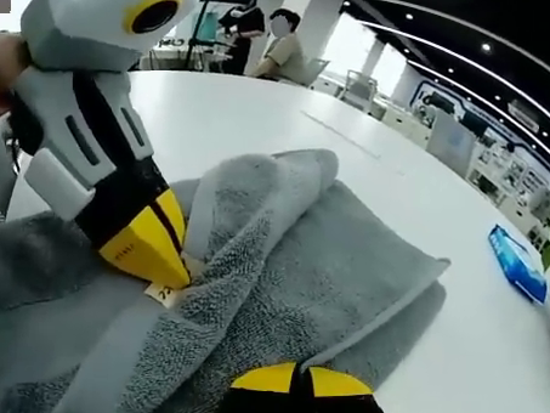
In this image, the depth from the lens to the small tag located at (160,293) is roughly 4.5 in.
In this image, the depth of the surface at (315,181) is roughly 8.3 in.
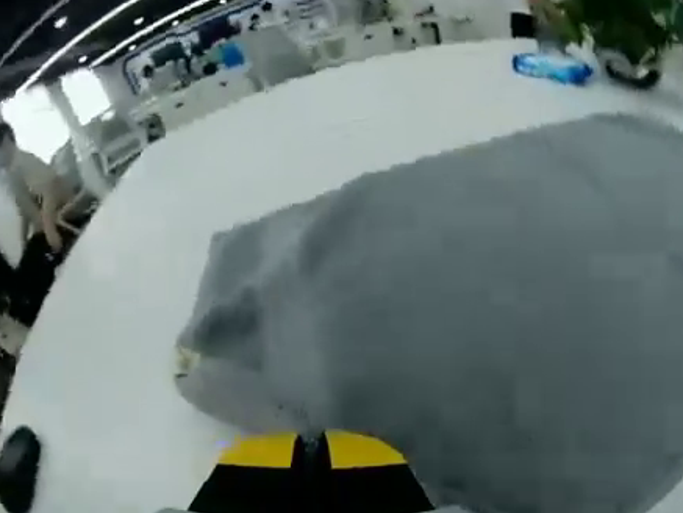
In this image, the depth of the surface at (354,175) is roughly 13.7 in.
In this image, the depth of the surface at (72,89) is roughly 136.2 in.
